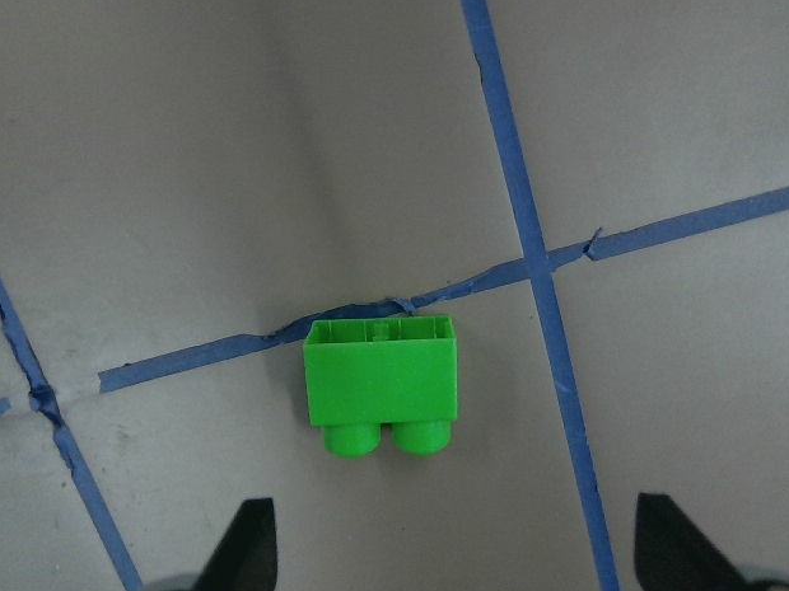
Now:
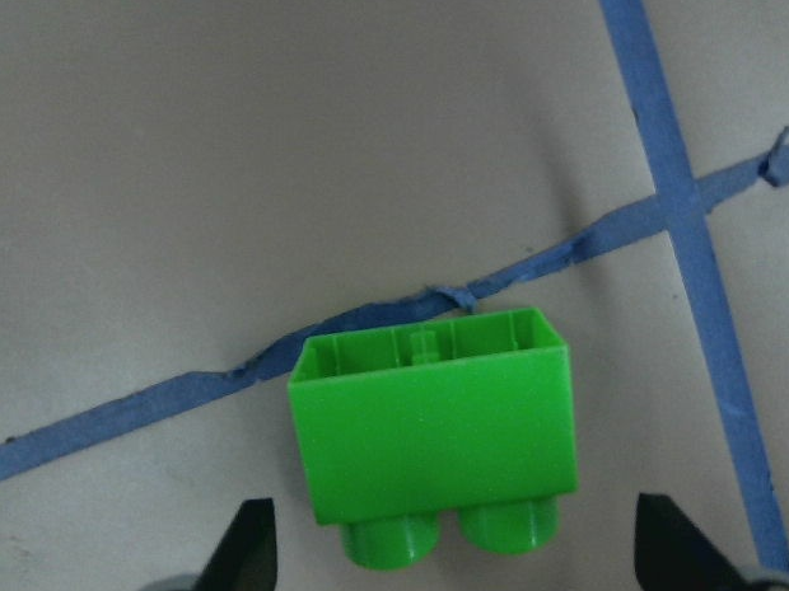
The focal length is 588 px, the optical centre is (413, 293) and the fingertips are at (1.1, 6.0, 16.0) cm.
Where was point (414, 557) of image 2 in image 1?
[362, 449]
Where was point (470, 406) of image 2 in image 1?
[401, 366]
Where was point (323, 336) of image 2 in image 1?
[323, 320]
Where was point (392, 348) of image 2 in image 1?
[363, 331]
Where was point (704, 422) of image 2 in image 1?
[545, 393]
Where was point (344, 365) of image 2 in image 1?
[334, 338]
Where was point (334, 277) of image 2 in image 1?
[332, 287]
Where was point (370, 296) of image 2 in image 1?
[353, 300]
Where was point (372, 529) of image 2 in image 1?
[340, 430]
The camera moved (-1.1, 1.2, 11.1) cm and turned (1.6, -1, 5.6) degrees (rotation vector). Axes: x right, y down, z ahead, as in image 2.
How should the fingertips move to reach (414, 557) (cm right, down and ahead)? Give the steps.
Match in image 1: (362, 449)
Lens distortion: small
With the camera's turn undone = (362, 449) rotated by (-1.6, 1, -5.6) degrees = (388, 470)
Disparity in y = 470 - 557 = -87 px
Pixels from centre = 470 - 293 = 177 px
Depth = (focal length × move down - pixels from centre × move ahead) / disparity = (588 × 1.2 - 177 × 11.1) / (-87) = (705.6 - 1964.7) / (-87) = -1259.1 / (-87) = 14.5 cm
Right of the camera = (x - centre x) × depth / focal length = (414 - 413) × 14.5 / 588 = 0.0 cm
Down from the camera = (y - centre y) × depth / focal length = (557 - 293) × 14.5 / 588 = 6.5 cm
From the fingertips = (right, down, depth) - fingertips = (0.0, 6.5, 14.5) - (1.1, 6.0, 16.0) = (-1.1, 0.5, -1.5) cm
If I closed now, would that point be between the fingertips? yes
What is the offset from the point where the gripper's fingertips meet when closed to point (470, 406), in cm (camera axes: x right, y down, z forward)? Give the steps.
Match in image 1: (401, 366)
Lens distortion: small
With the camera's turn undone = (401, 366) rotated by (-1.6, 1, -5.6) degrees = (419, 383)
Disparity in x = 419 - 470 = -51 px
Pixels from centre = 419 - 413 = 6 px
Depth = (focal length × move right - pixels from centre × move ahead) / disparity = (588 × (-1.1) - 6 × 11.1) / (-51) = (-646.8 - 66.6) / (-51) = -713.4 / (-51) = 14.0 cm
Right of the camera = (x - centre x) × depth / focal length = (470 - 413) × 14.0 / 588 = 1.4 cm
Down from the camera = (y - centre y) × depth / focal length = (406 - 293) × 14.0 / 588 = 2.7 cm
From the fingertips = (right, down, depth) - fingertips = (1.4, 2.7, 14.0) - (1.1, 6.0, 16.0) = (0.3, -3.3, -2.0) cm
If I closed now, would that point be between the fingertips? no
